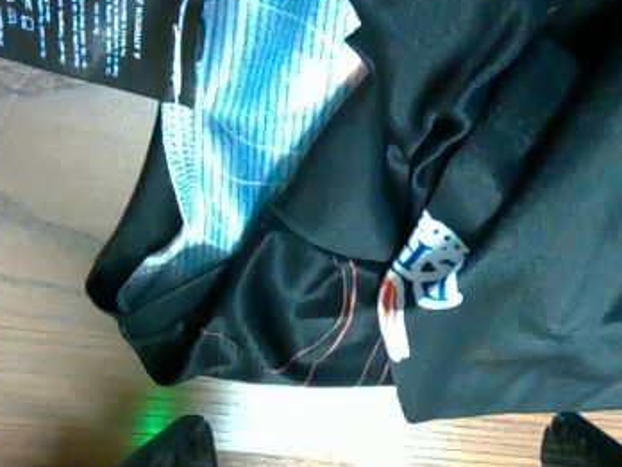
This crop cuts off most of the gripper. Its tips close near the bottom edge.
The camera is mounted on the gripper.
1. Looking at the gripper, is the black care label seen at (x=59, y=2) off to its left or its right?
left
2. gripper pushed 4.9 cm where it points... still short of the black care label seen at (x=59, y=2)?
yes
